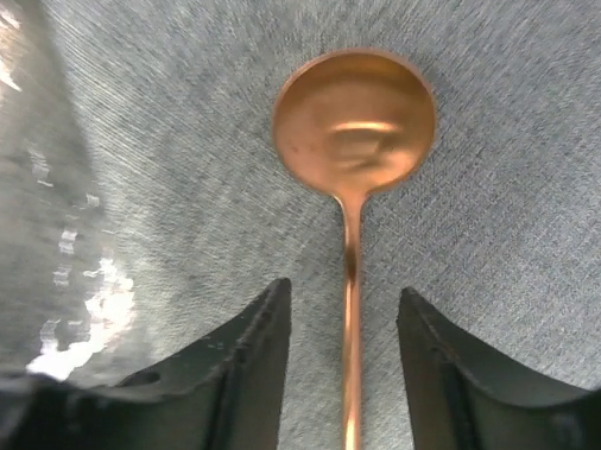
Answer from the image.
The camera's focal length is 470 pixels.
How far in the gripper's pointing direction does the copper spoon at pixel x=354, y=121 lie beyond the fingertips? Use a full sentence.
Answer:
The approach depth from the fingertips to the copper spoon at pixel x=354, y=121 is about 3.3 cm.
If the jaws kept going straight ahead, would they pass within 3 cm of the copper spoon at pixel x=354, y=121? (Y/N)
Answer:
N
